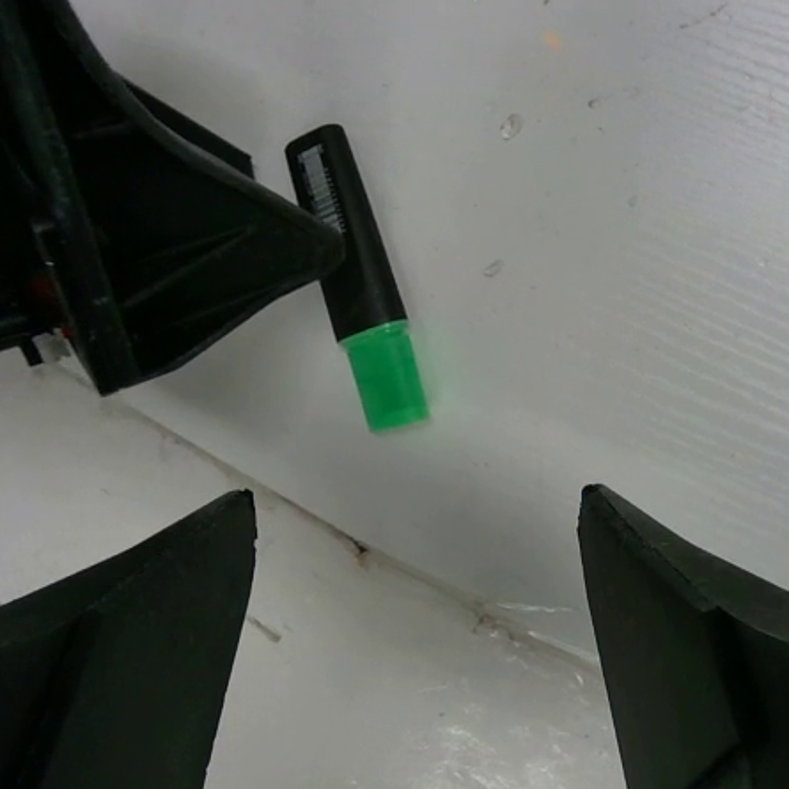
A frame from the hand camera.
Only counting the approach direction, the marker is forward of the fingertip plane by 10.6 cm.
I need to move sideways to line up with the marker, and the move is 2.2 cm left.
